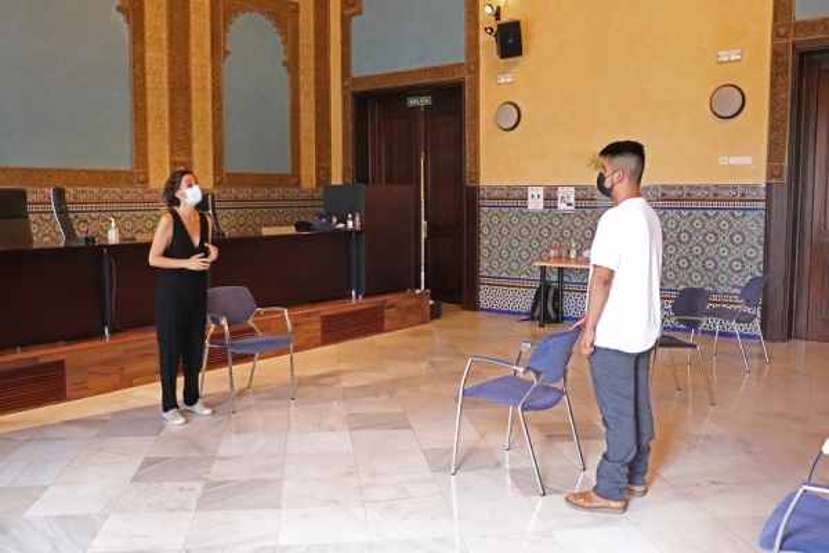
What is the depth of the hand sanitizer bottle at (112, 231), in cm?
624.6
